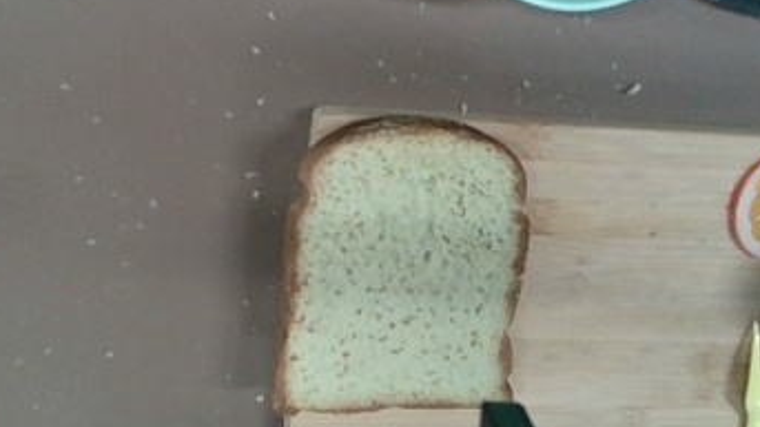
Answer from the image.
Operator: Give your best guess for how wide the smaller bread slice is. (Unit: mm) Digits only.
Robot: 106
